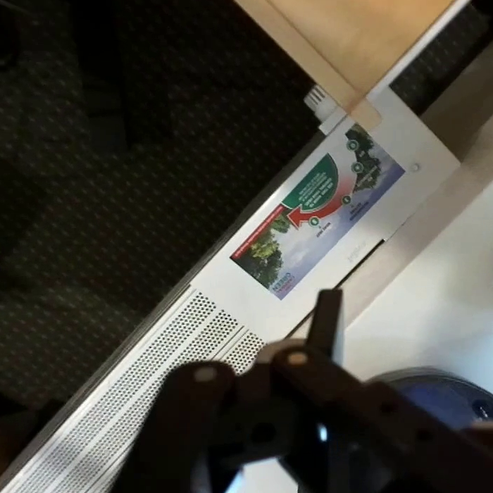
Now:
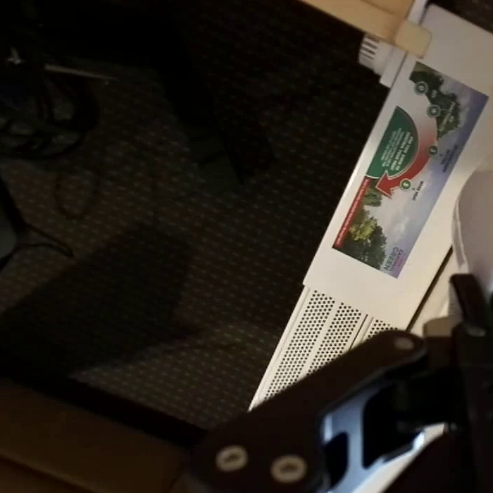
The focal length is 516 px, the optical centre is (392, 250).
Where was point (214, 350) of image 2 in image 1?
[39, 310]
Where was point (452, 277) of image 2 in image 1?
moved
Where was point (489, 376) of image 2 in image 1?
on the gripper
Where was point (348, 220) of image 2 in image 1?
[253, 238]
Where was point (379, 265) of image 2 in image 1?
[268, 284]
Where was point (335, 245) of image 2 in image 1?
[233, 256]
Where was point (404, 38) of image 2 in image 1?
[359, 114]
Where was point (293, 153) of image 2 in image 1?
[192, 135]
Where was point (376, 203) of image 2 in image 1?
[283, 229]
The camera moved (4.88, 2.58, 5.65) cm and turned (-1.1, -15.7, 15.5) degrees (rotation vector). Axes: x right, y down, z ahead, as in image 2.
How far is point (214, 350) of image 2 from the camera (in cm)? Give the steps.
Same point in image 1: (39, 310)
Lens distortion: small
With the camera's turn undone = (39, 310) rotated by (1.1, 15.7, -15.5) degrees = (240, 356)
Disparity in x = 240 - 214 = 26 px
Pixels from centre = 240 - 392 = -152 px
Depth = (focal length × move right - pixels from centre × move ahead) / disparity = (516 × 4.88 - (-152) × 5.65) / 26 = (2518.08 - (-858.8)) / 26 = 3376.88 / 26 = 129.9 cm
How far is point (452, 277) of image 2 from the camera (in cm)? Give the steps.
Same point in image 1: it moved, so can't triangulate
Depth by eye ≈ 17.0 cm
